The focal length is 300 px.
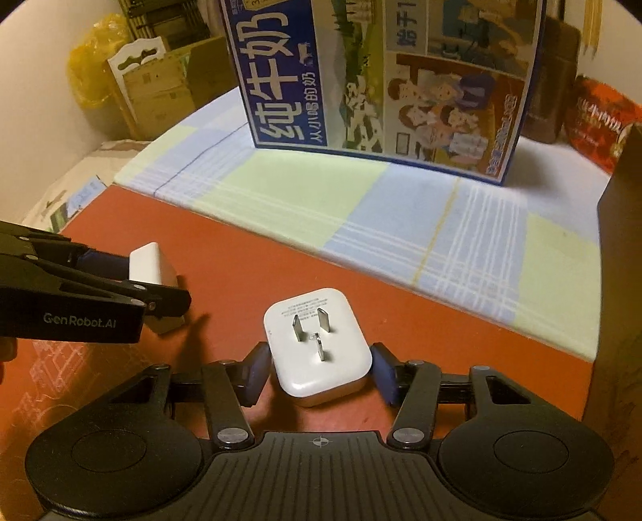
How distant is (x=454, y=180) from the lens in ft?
0.853

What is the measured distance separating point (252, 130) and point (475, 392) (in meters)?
0.328

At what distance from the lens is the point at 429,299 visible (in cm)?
19.1

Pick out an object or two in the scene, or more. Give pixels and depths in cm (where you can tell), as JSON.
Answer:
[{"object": "red snack package", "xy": [598, 116]}, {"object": "white square three-prong plug adapter", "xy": [319, 345], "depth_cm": 12.6}]

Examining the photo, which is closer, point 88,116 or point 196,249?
point 196,249

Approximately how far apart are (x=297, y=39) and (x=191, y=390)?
0.270 metres

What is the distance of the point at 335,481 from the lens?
0.045 meters

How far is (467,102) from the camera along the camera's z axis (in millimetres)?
200

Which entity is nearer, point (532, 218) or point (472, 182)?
point (532, 218)

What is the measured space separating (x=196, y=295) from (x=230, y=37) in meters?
0.243

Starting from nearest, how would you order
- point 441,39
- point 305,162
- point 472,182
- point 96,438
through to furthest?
point 96,438 → point 441,39 → point 472,182 → point 305,162

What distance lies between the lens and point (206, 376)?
8.5 centimetres

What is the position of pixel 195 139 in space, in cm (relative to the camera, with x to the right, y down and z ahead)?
(-17.5, -19.5, 36.7)

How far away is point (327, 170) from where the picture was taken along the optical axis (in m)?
0.283

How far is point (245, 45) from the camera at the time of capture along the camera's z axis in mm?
216

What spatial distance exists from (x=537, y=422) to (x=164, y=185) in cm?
37.3

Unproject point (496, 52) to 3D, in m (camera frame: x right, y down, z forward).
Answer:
(0.137, -0.174, 0.152)

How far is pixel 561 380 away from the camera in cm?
14.2
